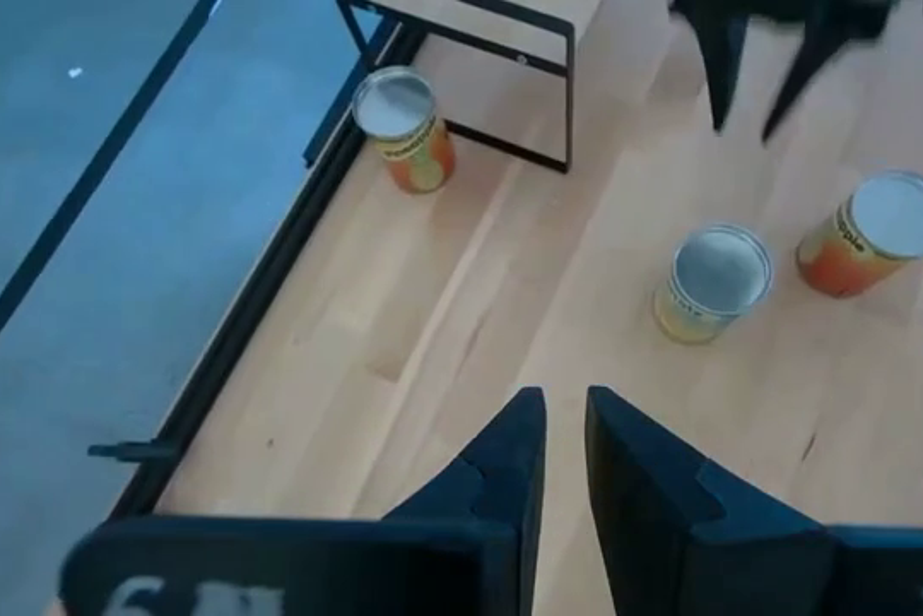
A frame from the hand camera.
* **the can at (395,117) grip opening:** 5.6 cm
* **length estimate for the can at (395,117):** 11.4 cm
* **camera depth of the can at (395,117):** 45.1 cm
